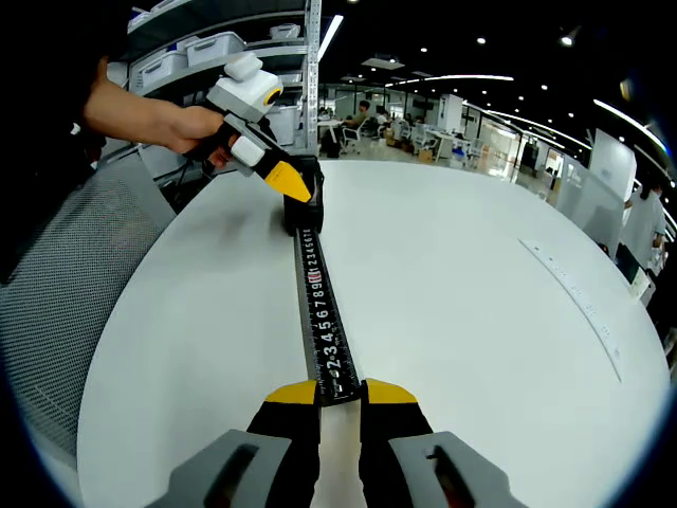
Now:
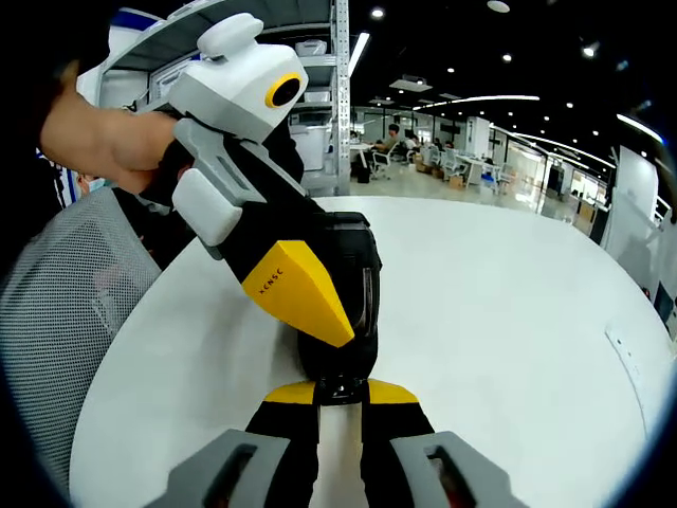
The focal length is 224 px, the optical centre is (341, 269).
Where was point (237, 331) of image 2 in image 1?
[244, 227]
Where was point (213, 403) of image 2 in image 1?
[231, 256]
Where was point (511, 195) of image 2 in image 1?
[483, 169]
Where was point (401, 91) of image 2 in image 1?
[373, 69]
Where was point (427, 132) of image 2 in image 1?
[399, 108]
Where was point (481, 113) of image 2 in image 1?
[455, 91]
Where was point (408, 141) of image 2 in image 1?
[379, 116]
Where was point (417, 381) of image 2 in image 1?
[347, 238]
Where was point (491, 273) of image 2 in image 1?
[412, 200]
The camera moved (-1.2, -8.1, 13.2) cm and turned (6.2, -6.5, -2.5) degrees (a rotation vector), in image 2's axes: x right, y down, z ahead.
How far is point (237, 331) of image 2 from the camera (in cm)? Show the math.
In image 1: (244, 227)
Lens distortion: too large to triangulate
Depth by eye ~ 16.4 cm
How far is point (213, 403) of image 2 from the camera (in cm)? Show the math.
In image 1: (231, 256)
Lens distortion: too large to triangulate
Depth by eye ~ 10.9 cm
